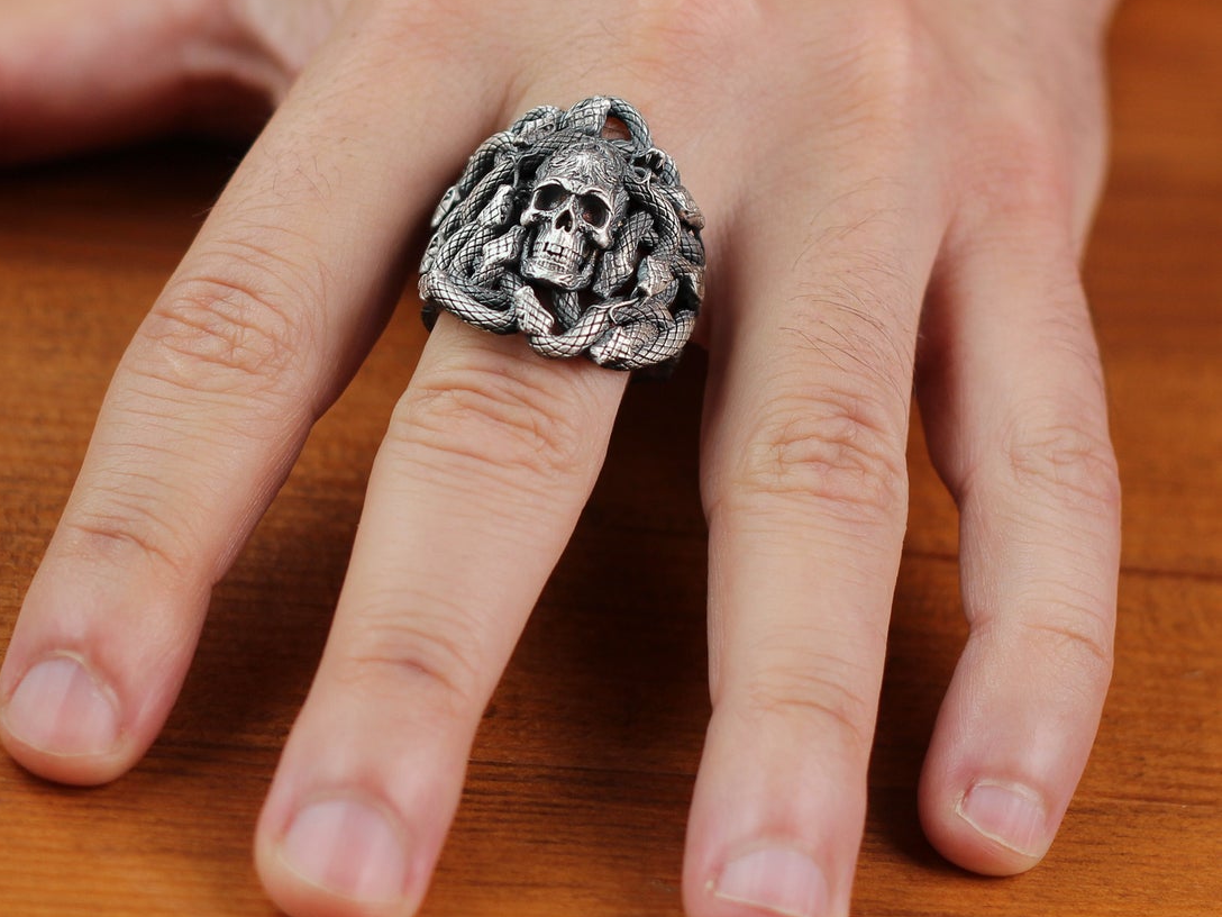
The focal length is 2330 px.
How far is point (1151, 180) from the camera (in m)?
0.31
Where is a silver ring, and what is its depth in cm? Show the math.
Position in the image: (570, 239)
Opposite edges: (444, 197), (703, 284)
Span in the image = √((703 − 444)² + (284 − 197)²) = 273 px
Real span ≈ 2.7 cm
Distance from the camera = focal length × real span ÷ span in the image = 2330 × 2.7 ÷ 273 = 23.0 cm
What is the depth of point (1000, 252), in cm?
25.7
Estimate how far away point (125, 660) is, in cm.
21.0
